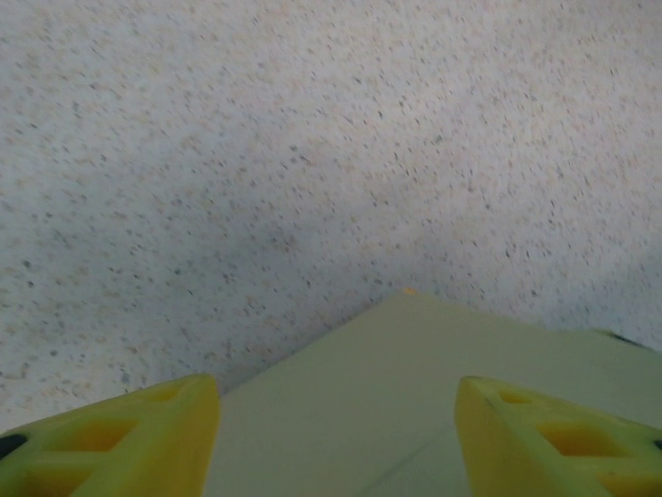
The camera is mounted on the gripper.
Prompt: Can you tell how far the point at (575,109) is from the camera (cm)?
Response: The camera is 33.6 centimeters from the point at (575,109).

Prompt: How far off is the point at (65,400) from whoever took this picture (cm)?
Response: 20.6 centimeters, roughly.

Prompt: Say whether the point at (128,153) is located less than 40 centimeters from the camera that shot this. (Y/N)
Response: Y

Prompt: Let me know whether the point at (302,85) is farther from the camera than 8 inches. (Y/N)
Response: Y

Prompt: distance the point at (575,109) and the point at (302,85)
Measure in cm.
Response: Looks like 23.1 centimeters.

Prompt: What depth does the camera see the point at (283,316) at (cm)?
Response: The point at (283,316) sits about 23.9 centimeters away.

